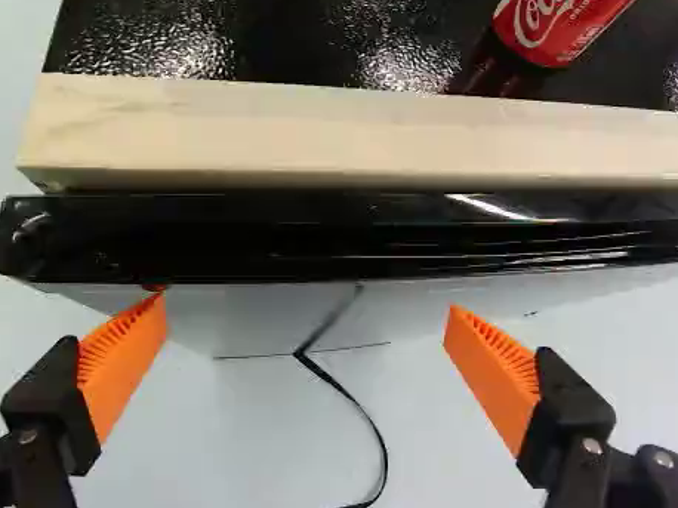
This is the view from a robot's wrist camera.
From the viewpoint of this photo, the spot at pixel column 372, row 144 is 6.9 inches away.
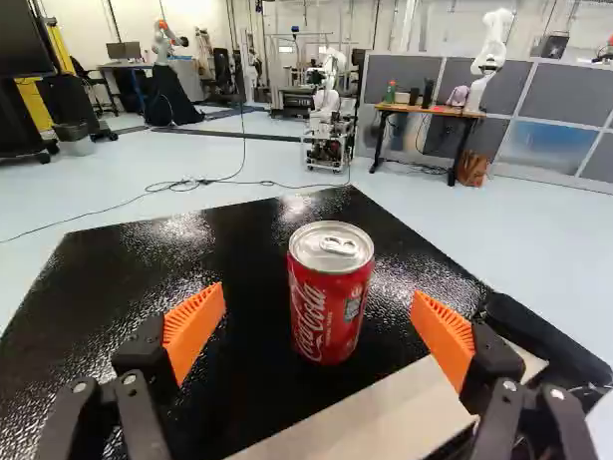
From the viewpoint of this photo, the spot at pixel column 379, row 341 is 8.2 inches away.
